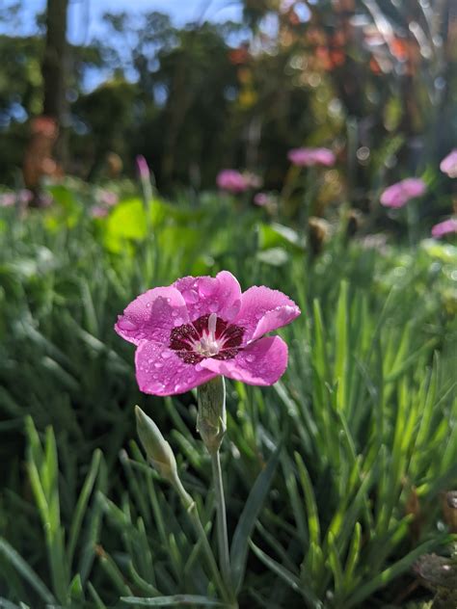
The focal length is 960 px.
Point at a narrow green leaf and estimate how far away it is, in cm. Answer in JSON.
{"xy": [251, 518], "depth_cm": 22.8}
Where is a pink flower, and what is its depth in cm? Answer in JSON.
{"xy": [205, 332], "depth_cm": 21.7}
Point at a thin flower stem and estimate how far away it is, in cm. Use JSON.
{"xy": [221, 519], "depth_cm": 21.0}
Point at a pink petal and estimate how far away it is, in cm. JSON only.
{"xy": [254, 362], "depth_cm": 19.7}
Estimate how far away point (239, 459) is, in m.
0.28
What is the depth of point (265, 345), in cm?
20.0
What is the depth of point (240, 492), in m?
0.30
